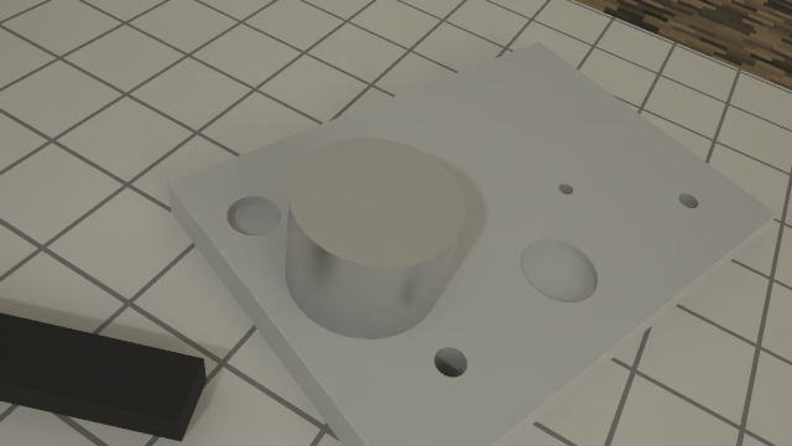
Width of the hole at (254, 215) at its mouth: 2 cm
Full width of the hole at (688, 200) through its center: 1 cm
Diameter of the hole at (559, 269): 3 cm
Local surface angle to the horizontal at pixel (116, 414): 89°
